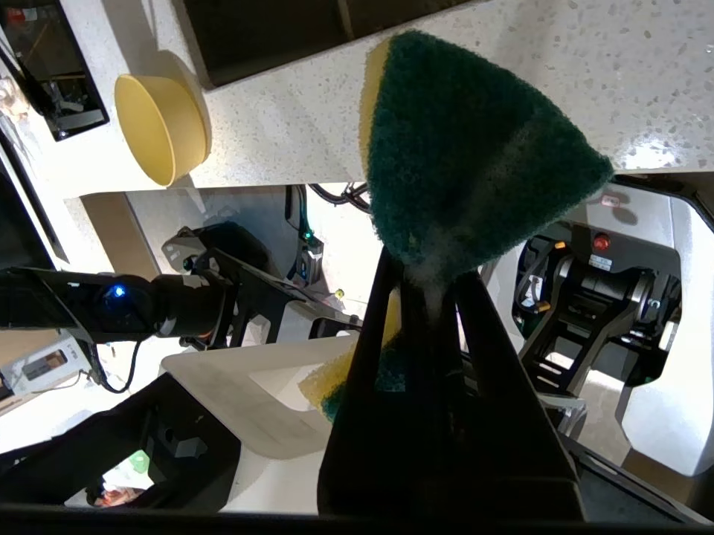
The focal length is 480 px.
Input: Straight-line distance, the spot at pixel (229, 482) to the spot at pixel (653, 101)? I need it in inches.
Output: 11.8
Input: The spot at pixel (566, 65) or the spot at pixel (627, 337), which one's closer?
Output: spot at pixel (566, 65)
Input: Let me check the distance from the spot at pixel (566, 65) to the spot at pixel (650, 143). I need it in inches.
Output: 2.3
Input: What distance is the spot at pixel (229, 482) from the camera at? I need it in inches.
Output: 11.0
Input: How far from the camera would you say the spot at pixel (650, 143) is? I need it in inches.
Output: 8.9
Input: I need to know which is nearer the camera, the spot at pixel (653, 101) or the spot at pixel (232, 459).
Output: spot at pixel (653, 101)
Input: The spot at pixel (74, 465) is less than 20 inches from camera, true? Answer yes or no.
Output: Yes
